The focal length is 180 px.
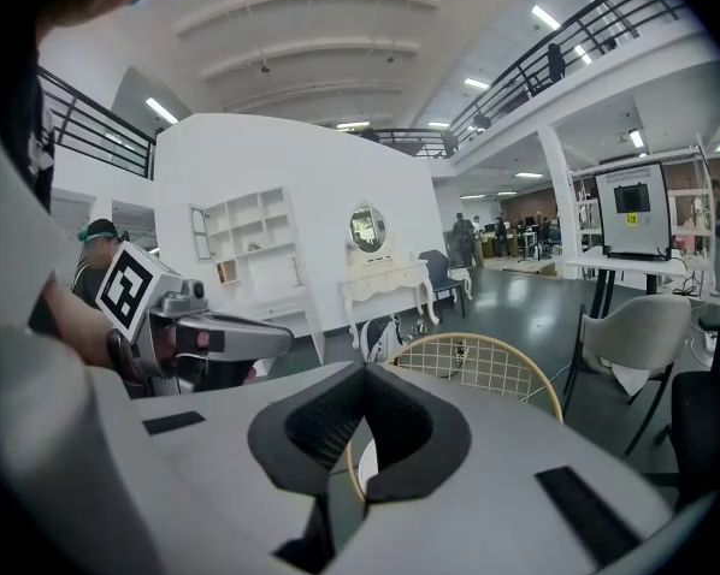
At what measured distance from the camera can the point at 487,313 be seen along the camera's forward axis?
185.7cm

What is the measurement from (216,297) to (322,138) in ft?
7.28

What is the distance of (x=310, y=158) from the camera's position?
1816 mm

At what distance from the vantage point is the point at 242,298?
6.390 ft

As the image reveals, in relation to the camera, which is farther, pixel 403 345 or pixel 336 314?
pixel 336 314

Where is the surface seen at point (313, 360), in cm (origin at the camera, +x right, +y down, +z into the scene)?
(-48.4, 76.3, 182.9)

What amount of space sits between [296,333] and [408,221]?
1.99 m

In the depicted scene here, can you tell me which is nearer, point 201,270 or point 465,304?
point 201,270

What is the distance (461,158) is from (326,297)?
3.98 meters

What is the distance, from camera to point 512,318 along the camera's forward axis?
159.8 centimetres

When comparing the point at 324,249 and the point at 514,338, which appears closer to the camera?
the point at 514,338

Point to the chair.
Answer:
(484, 363)

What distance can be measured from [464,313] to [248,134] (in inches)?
131.91

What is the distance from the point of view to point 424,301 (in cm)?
234.9

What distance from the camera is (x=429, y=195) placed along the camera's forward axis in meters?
2.15

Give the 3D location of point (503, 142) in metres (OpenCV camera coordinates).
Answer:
(2.380, -2.377, 2.000)

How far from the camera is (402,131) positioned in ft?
10.68

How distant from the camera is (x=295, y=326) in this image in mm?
2200
